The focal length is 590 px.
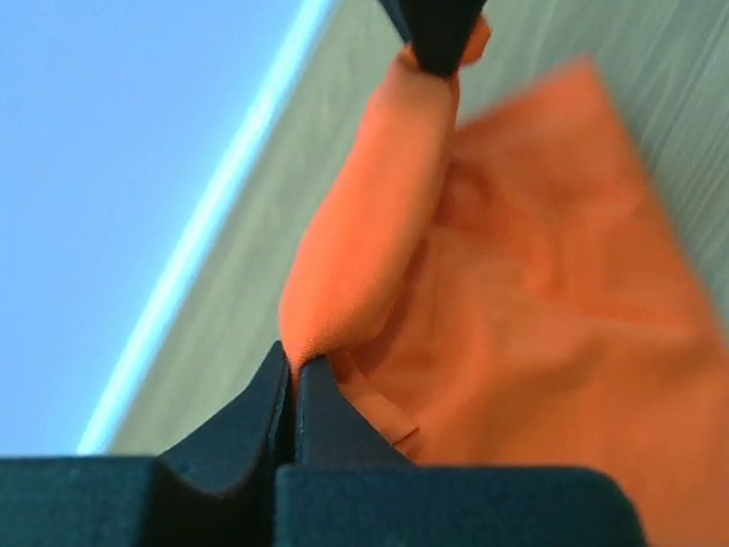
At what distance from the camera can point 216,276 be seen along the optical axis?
20.73 inches

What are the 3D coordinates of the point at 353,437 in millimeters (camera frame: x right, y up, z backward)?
(-2, -24, -87)

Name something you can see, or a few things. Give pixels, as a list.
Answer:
- t-shirt (515, 290)

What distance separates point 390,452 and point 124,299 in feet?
1.716

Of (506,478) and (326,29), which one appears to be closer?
(506,478)

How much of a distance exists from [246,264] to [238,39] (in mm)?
205

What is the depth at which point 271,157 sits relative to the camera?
53.1 cm

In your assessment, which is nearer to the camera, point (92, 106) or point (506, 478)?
point (506, 478)

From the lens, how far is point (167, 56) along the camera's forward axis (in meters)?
0.493

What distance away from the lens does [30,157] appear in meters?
0.451

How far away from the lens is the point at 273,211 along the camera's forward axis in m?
0.504

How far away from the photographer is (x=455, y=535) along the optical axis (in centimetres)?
3.1

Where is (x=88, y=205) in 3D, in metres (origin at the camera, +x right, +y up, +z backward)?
(-0.240, 0.059, -0.495)

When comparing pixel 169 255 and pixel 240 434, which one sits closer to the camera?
pixel 240 434

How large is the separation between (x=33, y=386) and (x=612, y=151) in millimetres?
507

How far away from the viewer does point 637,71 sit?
34.0 centimetres

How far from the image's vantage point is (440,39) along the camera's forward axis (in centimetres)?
24.7

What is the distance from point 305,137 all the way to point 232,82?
0.097 meters
